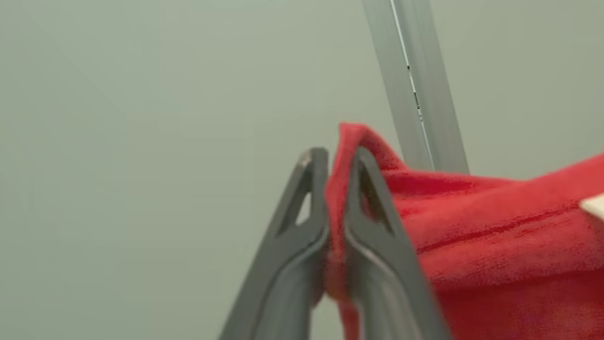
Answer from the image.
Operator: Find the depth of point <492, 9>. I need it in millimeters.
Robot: 483 millimeters
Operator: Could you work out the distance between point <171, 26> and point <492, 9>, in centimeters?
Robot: 32.6 centimeters
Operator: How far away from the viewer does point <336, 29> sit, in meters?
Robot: 0.481 meters
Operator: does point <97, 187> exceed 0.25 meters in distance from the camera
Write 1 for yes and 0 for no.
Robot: 1
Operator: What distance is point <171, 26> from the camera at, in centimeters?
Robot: 46.4 centimeters
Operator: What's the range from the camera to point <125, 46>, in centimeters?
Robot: 46.3 centimeters
